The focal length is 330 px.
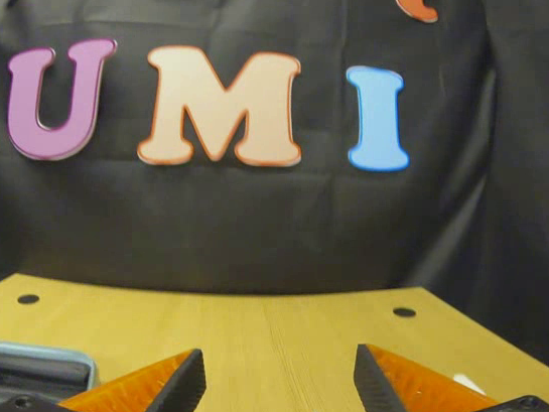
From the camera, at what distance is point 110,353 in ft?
1.326

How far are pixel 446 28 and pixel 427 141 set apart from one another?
18.78 inches

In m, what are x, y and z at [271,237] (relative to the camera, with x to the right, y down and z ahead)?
(-0.007, 0.077, 0.698)

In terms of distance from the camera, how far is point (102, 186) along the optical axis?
615 millimetres

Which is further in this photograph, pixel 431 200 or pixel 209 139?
pixel 431 200

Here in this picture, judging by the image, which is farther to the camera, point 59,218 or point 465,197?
point 465,197

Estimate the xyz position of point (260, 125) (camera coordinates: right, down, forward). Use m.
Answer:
(-0.030, -0.196, 0.669)

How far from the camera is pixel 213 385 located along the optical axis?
0.363m

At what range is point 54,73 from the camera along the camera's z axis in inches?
21.87

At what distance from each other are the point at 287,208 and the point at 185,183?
22.5 cm

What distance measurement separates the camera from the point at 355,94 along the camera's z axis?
0.720 meters

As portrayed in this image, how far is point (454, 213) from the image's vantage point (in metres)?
0.805

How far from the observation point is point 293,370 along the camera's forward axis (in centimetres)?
40.9

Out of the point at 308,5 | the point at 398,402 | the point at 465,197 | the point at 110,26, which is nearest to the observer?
the point at 398,402

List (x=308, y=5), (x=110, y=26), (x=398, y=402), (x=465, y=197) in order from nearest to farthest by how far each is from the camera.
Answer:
(x=398, y=402)
(x=110, y=26)
(x=308, y=5)
(x=465, y=197)

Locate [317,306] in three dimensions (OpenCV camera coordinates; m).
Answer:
(0.090, 0.236, 0.633)

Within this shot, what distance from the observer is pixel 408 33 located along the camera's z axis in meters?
0.742

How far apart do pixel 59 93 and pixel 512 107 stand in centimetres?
120.9

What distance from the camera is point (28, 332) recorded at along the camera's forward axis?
40.0cm

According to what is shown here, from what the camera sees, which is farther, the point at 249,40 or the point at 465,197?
the point at 465,197

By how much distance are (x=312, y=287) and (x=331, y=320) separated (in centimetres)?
16.1

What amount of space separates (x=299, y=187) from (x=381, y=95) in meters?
0.338

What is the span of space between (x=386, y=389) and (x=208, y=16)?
2.710 feet
